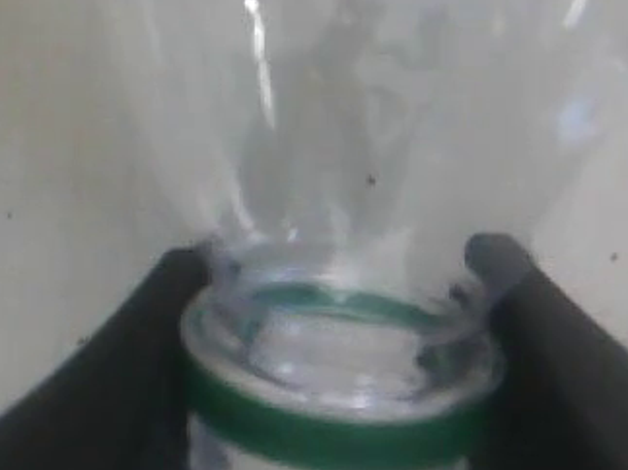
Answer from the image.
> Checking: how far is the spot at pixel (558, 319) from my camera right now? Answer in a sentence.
Relative to the camera, the spot at pixel (558, 319) sits at a depth of 9.8 centimeters.
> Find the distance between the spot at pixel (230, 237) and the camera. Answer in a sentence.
The depth of the spot at pixel (230, 237) is 12.9 centimeters.
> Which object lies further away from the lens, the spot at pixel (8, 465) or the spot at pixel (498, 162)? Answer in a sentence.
Between the spot at pixel (8, 465) and the spot at pixel (498, 162), the one lying at greater depth is the spot at pixel (498, 162).
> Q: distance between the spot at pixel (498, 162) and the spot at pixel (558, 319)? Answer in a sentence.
The actual distance between the spot at pixel (498, 162) and the spot at pixel (558, 319) is close to 3.7 centimeters.
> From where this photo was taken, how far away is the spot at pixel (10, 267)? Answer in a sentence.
From the lens, the spot at pixel (10, 267) is about 13.2 centimeters away.
